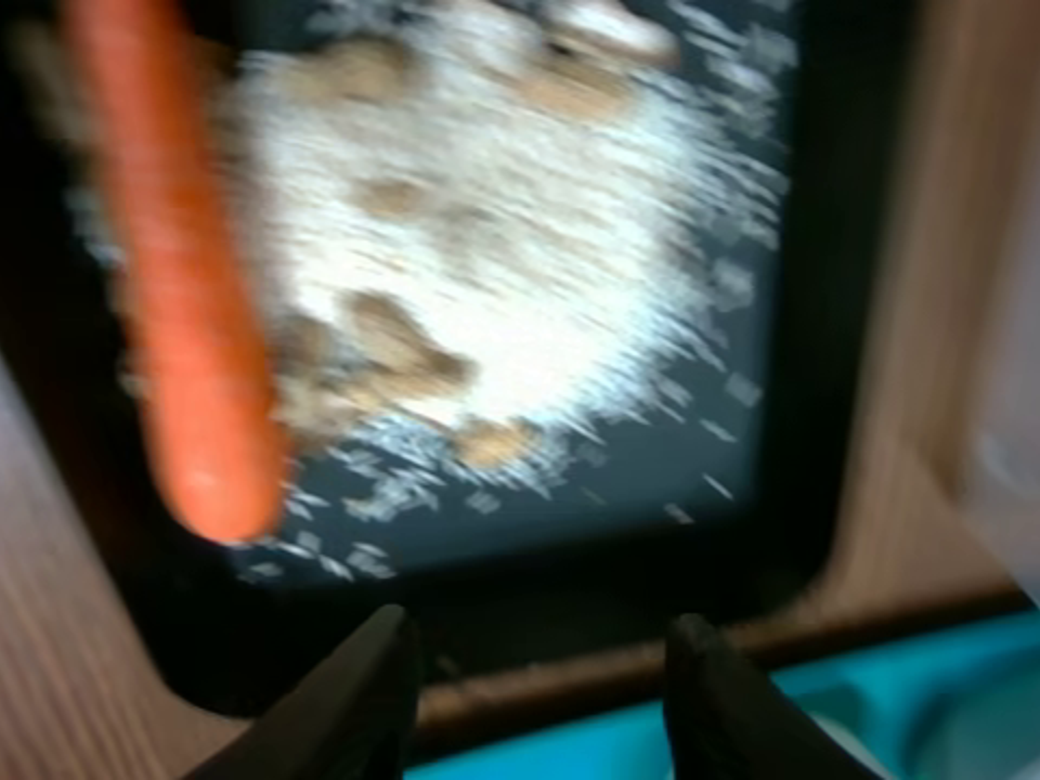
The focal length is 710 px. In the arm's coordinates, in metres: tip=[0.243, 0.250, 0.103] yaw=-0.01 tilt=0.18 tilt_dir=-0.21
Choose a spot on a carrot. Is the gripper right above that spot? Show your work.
Carrot: at (217, 440)
Going straight down, the gripper lands at: (472, 346)
Gap right in the picture ≈ -0.061 m
Gap up in the picture ≈ -0.011 m
Picture right, in the arm's axes = (cos(yaw), sin(yaw)) = (cos(-0.01), sin(-0.01)) = (1.000, -0.010)
Picture up, in the arm's axes = (-sin(yaw), cos(yaw)) = (0.010, 1.000)
Move = gap right × picture right + gap up × picture up = -0.061 × (1.000, -0.010) + (-0.011) × (0.010, 1.000) = (-0.061, -0.010) m
Target = tip + move = (0.243, 0.250) + (-0.061, -0.010) = (0.182, 0.240) m
Distance to move = √((-0.061)² + (-0.010)²) = 0.062 m
Lined up (within 0.02 m)? 0.062 ≥ 0.02, so no
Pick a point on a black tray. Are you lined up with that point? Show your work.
Black tray: at (557, 596)
Going straight down, the gripper lands at: (472, 346)
Gap right in the picture ≈ 0.024 m
Gap up in the picture ≈ -0.094 m
Picture right, in the arm's axes = (cos(yaw), sin(yaw)) = (cos(-0.01), sin(-0.01)) = (1.000, -0.010)
Picture up, in the arm's axes = (-sin(yaw), cos(yaw)) = (0.010, 1.000)
Move = gap right × picture right + gap up × picture up = 0.024 × (1.000, -0.010) + (-0.094) × (0.010, 1.000) = (0.023, -0.094) m
Target = tip + move = (0.243, 0.250) + (0.023, -0.094) = (0.266, 0.156) m
Distance to move = √(0.023² + (-0.094)²) = 0.097 m
Lined up (within 0.02 m)? 0.097 ≥ 0.02, so no
